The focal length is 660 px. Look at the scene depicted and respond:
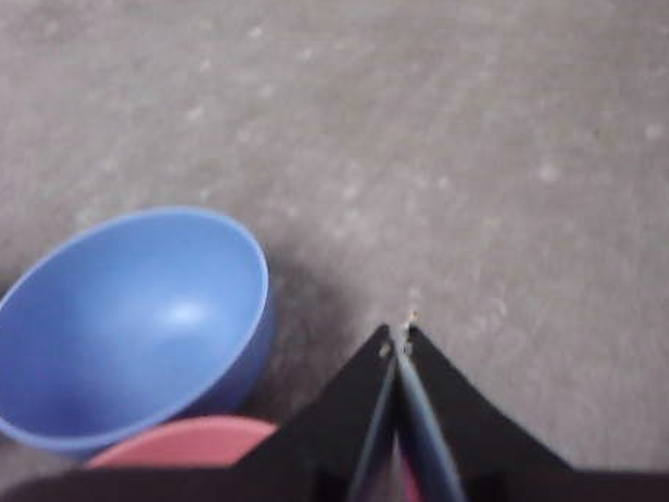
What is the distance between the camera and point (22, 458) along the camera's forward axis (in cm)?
39.3

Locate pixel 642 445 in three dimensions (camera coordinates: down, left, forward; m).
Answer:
(0.097, -0.153, 0.321)

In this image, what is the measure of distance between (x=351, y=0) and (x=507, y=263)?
41.9 cm

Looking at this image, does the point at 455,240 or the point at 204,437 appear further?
the point at 455,240

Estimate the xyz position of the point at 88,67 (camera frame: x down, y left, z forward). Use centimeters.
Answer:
(-19.2, 25.6, 70.8)

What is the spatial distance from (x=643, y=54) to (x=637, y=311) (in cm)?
28.0

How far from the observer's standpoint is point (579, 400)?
344 millimetres

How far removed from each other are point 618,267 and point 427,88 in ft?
0.822

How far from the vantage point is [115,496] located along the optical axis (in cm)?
5.8

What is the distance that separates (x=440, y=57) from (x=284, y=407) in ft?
1.207

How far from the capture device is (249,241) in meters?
0.371

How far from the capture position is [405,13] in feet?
2.189

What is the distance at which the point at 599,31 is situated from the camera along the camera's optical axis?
1.896ft

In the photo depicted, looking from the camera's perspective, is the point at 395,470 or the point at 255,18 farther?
the point at 255,18

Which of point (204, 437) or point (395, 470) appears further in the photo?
point (204, 437)

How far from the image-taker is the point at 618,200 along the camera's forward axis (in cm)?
43.2

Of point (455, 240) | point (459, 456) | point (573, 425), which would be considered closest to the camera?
point (459, 456)

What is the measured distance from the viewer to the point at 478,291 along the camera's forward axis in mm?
406

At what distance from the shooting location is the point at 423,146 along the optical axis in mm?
514

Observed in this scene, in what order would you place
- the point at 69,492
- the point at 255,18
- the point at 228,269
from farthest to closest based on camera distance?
the point at 255,18 > the point at 228,269 > the point at 69,492

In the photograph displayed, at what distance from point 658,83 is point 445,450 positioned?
518 mm

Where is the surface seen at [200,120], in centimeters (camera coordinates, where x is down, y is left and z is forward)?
(-11.8, 12.0, 59.9)

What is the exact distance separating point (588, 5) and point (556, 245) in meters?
0.324
